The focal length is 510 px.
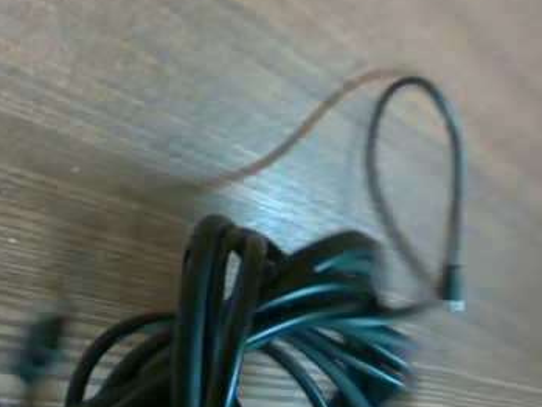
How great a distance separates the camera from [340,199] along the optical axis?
0.239 m

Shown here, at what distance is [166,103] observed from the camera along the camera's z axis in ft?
0.568

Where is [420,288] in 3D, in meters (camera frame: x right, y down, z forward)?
(0.082, 0.048, 0.296)

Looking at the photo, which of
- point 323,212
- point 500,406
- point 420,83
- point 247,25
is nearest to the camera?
point 247,25

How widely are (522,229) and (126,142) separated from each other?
0.929ft

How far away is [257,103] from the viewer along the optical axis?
0.647 ft

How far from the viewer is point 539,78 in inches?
12.66

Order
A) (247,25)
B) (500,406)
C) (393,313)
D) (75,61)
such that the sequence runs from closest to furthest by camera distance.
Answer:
1. (75,61)
2. (247,25)
3. (393,313)
4. (500,406)

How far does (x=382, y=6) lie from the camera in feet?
0.751

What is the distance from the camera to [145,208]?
0.176 m

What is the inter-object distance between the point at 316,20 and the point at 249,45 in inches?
1.33

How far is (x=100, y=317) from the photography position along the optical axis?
17.3cm

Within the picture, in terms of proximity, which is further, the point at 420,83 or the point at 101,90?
the point at 420,83

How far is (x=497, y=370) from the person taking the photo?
382 mm

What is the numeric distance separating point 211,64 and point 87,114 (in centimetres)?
4.9

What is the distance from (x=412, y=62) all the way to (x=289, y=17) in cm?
7.7

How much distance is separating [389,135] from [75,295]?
0.529 feet

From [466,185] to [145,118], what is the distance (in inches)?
7.88

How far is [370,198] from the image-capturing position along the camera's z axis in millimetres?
251

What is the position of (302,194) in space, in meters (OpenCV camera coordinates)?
(0.012, -0.003, 0.223)

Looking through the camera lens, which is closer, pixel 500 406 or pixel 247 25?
pixel 247 25

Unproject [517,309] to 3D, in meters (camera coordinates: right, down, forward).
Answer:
(0.172, 0.076, 0.379)

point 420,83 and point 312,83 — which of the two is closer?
point 312,83
